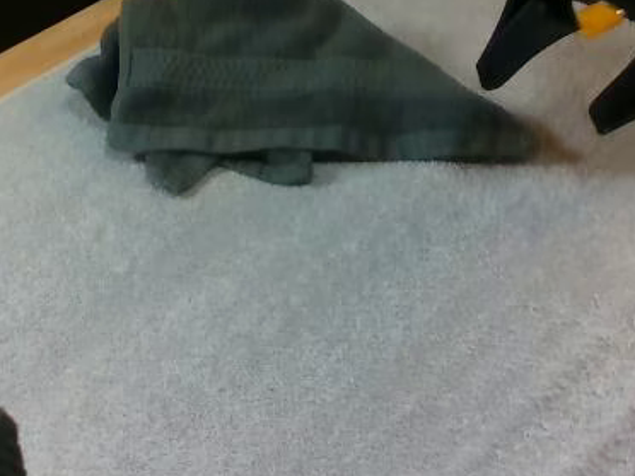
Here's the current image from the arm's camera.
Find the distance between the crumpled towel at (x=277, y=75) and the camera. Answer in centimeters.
approx. 68.9 centimeters
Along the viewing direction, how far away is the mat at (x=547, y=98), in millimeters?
approx. 696 millimeters
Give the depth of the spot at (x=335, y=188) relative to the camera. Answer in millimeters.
approx. 644 millimeters
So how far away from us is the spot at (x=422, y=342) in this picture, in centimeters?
approx. 55.2 centimeters
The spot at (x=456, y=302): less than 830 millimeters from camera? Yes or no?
yes
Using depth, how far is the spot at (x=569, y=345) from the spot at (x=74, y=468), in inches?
approx. 10.2 inches
